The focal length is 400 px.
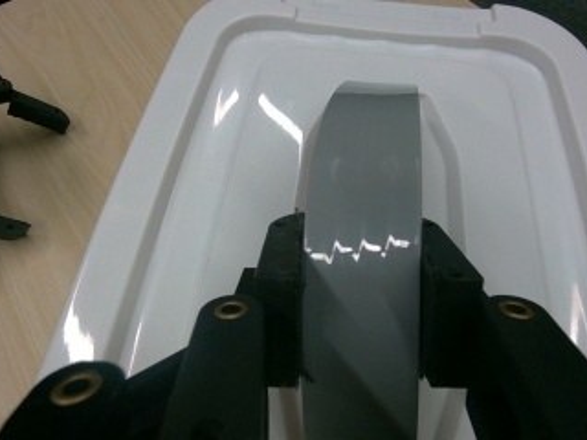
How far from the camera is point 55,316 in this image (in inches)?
10.60

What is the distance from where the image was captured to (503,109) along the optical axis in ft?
0.501

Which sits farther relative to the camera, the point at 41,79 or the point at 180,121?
the point at 41,79

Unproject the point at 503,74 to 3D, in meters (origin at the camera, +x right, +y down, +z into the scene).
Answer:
(0.088, -0.061, 0.161)

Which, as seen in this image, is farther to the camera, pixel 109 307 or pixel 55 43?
pixel 55 43

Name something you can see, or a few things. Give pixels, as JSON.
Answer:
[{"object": "grey handle", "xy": [369, 184]}]

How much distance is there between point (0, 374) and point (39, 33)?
318 millimetres

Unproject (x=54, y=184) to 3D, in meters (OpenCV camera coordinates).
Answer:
(-0.184, -0.028, 0.318)

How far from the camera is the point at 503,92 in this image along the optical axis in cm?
15.7

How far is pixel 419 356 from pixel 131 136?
0.316 meters

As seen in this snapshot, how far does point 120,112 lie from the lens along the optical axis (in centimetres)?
34.5

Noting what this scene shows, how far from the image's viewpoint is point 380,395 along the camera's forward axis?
0.236ft

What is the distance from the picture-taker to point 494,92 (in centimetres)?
15.7

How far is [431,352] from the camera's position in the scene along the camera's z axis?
0.232 ft

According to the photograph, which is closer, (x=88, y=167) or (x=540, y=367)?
(x=540, y=367)

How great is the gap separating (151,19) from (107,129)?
0.441 feet

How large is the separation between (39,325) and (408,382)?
0.272m

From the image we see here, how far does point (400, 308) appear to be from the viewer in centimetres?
7.3
